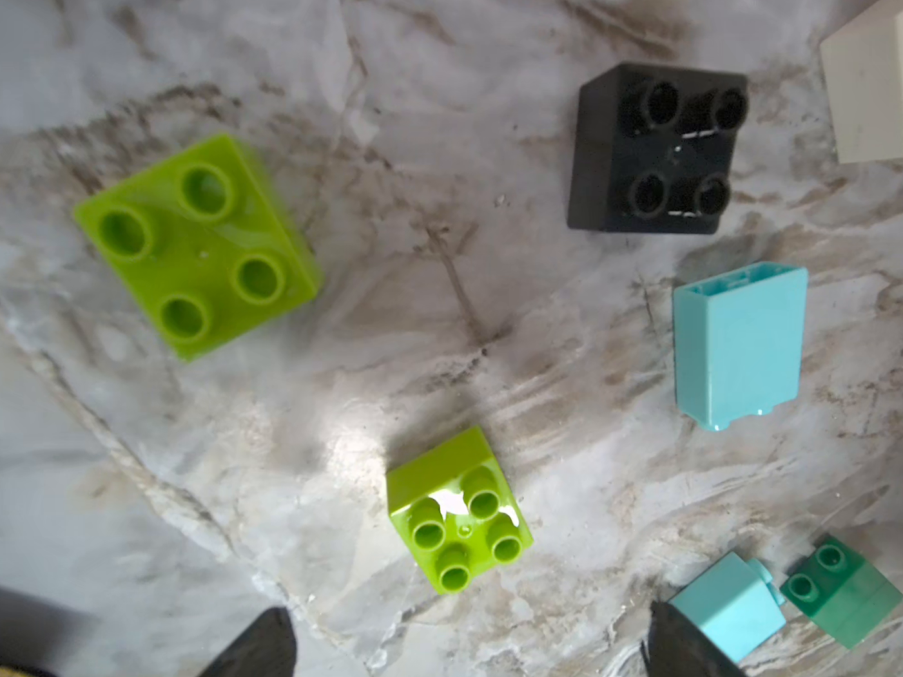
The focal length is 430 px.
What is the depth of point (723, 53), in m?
0.112
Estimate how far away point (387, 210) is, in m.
0.107
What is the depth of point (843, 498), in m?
0.180
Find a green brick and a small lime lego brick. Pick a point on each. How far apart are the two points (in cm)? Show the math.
Green brick: pixel (840, 589), depth ≈ 17.4 cm
Small lime lego brick: pixel (191, 227), depth ≈ 8.2 cm
Offset in the image plane ≈ 22.8 cm
Depth offset = 17.4 - 8.2 = 9.2 cm
Total distance = sqrt(offset in the image plane^2 + depth offset^2) = sqrt(22.8^2 + 9.2^2) = 24.6 cm
